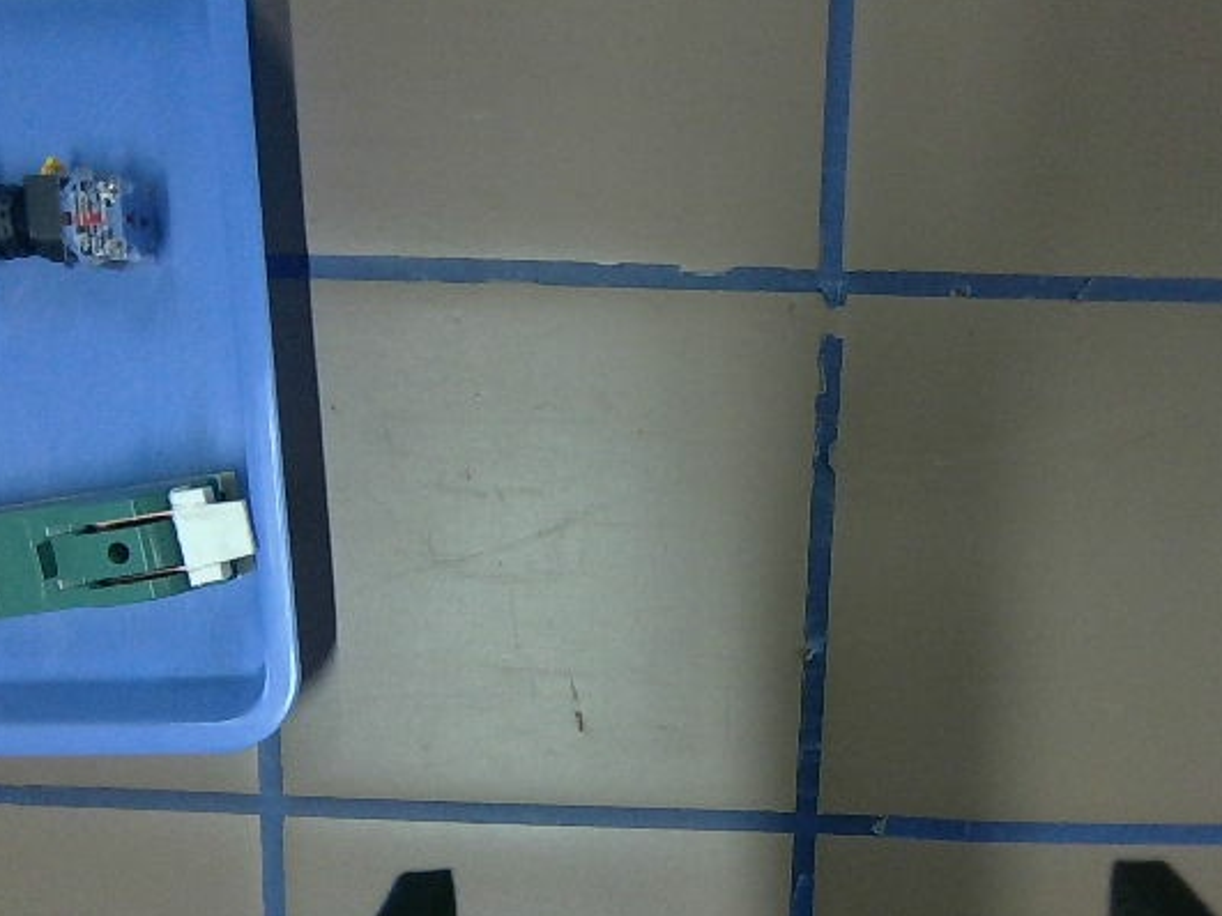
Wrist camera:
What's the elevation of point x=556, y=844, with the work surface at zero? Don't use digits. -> Zero centimetres.
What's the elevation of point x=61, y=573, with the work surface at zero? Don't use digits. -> Four centimetres.
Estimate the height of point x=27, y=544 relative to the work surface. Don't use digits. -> Three centimetres.
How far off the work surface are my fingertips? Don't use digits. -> Thirty centimetres.
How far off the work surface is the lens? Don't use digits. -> Forty-five centimetres.
